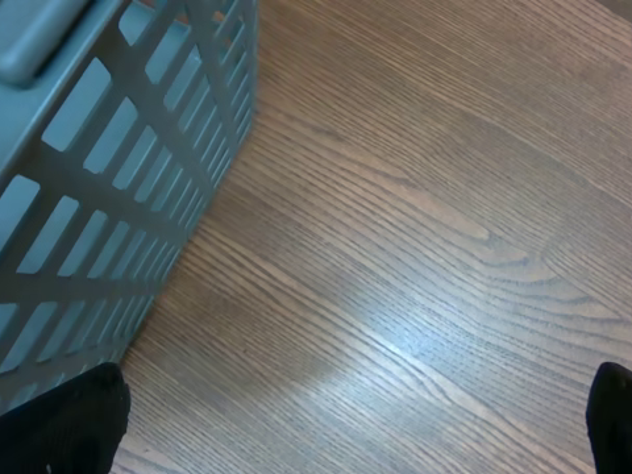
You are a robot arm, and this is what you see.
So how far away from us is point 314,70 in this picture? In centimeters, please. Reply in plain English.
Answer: Point 314,70 sits about 37.3 cm away.
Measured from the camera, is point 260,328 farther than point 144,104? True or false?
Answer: True.
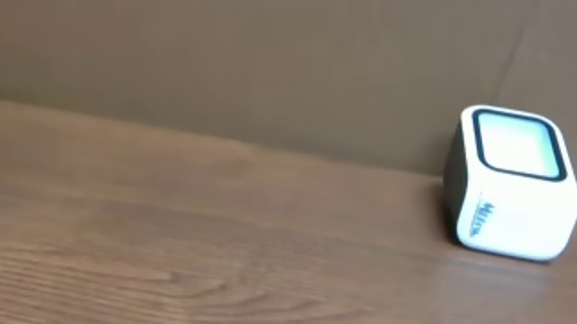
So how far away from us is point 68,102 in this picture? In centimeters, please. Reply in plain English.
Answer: Point 68,102 sits about 65.3 cm away.
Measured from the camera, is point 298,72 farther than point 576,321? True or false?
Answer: True.
